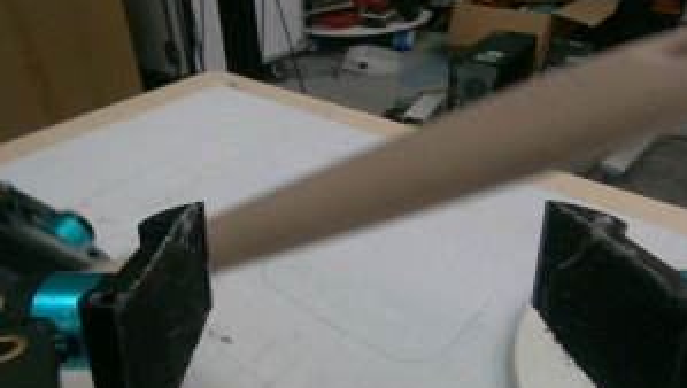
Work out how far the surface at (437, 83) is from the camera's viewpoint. It's about 2.49 m away.
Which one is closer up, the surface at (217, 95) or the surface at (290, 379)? The nearer one is the surface at (290, 379).
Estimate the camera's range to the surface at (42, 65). Somewhere near 1.45 m.
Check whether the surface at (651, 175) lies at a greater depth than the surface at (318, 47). Nope
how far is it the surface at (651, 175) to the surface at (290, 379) approx 1.75 m
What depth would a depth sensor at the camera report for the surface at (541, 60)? I'd estimate 2.08 m.
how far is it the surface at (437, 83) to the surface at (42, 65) 1.71 m
